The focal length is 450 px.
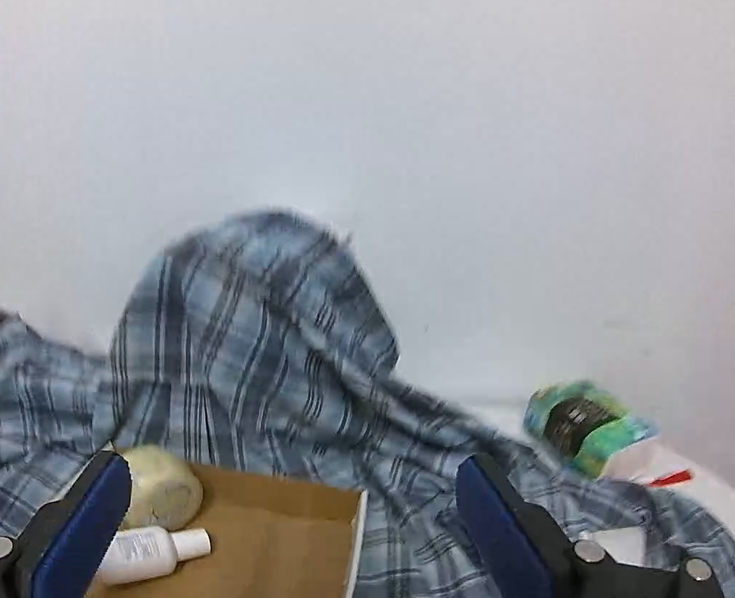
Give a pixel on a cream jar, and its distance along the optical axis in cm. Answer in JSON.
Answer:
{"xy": [164, 491], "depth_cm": 27.7}

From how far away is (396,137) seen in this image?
0.451 m

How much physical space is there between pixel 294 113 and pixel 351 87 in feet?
0.222

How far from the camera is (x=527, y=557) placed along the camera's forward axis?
7.1cm

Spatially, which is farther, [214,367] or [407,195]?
[407,195]

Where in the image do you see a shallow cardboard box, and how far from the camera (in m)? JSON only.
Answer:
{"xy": [248, 596], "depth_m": 0.257}

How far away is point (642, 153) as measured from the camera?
0.442 metres

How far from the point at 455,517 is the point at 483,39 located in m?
0.464

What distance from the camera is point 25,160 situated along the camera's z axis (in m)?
0.445

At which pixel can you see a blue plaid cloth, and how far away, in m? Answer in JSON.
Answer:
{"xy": [264, 330], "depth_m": 0.358}

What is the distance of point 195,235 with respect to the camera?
1.194ft

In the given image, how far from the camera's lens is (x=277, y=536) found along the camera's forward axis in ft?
1.033

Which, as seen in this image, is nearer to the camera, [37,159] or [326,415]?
[326,415]

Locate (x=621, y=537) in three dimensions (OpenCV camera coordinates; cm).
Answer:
(24.3, 20.4, 31.3)

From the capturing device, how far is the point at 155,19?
398mm

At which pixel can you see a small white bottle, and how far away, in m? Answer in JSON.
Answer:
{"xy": [154, 553], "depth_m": 0.244}

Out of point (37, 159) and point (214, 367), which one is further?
point (37, 159)

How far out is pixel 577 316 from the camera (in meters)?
0.512

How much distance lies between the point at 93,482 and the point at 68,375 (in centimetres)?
41.7

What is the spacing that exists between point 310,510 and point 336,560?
51mm

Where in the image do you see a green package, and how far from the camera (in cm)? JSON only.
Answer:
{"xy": [587, 414], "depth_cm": 41.8}

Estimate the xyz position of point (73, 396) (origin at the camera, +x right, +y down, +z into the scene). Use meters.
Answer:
(-0.302, 0.099, 0.379)
